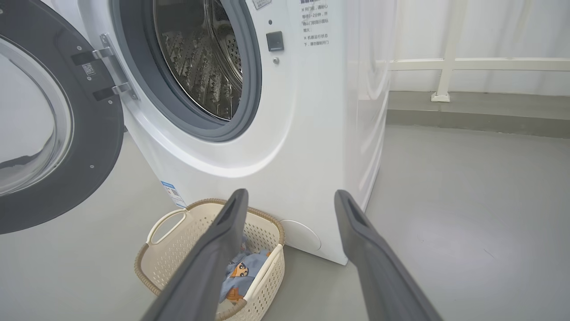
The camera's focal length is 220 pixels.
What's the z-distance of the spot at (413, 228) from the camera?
Looks like 22.3 inches.

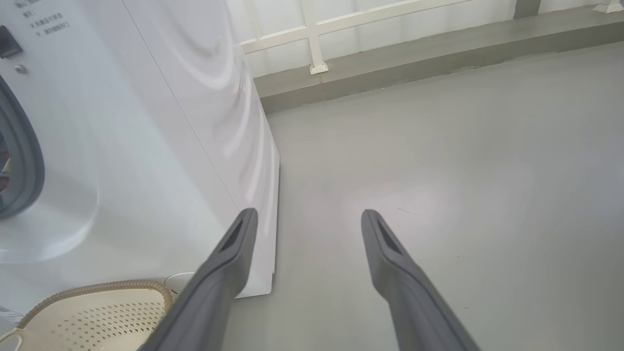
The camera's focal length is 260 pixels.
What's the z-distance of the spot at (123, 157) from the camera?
Looks like 10.1 inches.

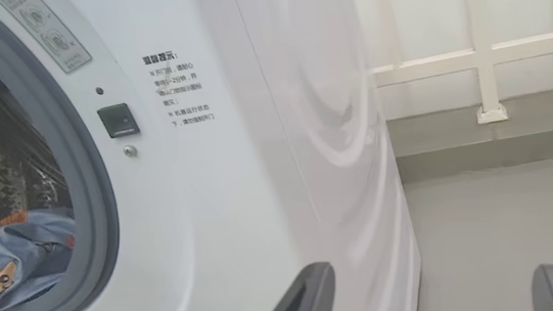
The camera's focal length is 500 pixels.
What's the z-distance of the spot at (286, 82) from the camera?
Looks like 16.8 inches.

